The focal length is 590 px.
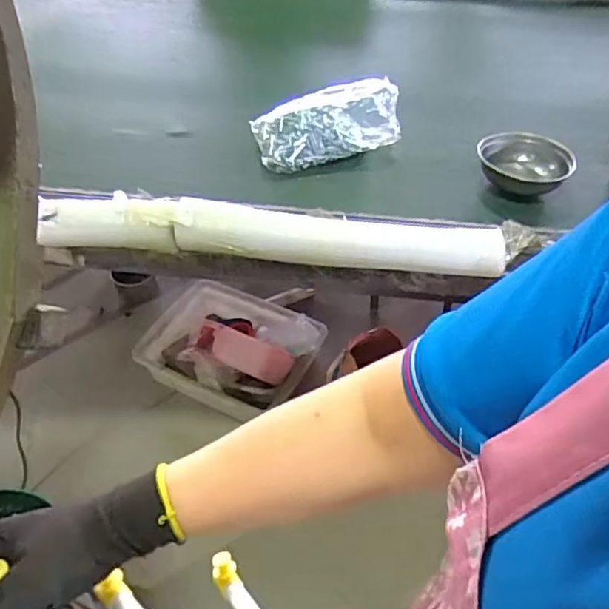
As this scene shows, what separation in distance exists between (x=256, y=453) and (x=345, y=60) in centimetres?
149.2

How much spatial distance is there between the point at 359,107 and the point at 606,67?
938 mm

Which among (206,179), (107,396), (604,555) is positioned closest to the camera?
(604,555)

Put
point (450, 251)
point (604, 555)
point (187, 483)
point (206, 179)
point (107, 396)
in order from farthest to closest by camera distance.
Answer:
point (107, 396)
point (206, 179)
point (450, 251)
point (187, 483)
point (604, 555)

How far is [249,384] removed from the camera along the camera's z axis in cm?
171.3

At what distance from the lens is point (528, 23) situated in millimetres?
1565

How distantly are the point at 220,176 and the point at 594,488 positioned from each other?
107.4cm

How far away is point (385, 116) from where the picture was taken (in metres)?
1.100

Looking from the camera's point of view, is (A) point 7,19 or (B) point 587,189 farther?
(B) point 587,189

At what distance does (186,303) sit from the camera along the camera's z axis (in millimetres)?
2026

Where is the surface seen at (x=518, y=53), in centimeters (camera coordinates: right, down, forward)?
(56.7, -66.5, 153.1)

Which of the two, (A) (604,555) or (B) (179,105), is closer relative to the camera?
(A) (604,555)

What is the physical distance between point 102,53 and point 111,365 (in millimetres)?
940

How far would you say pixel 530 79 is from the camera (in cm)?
153.2

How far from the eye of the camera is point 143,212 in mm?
908

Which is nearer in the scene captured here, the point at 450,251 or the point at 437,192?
the point at 450,251

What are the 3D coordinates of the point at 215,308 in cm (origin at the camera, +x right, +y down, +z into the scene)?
(-30.2, 1.1, 201.3)

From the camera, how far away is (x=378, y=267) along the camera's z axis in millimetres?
906

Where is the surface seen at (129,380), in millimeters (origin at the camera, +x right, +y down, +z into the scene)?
(-567, 245, 1921)

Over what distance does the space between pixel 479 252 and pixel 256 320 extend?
1.181 m

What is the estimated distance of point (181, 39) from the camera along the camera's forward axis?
1.553 m

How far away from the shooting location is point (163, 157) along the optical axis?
1.150 metres

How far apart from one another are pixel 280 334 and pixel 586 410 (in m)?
1.588
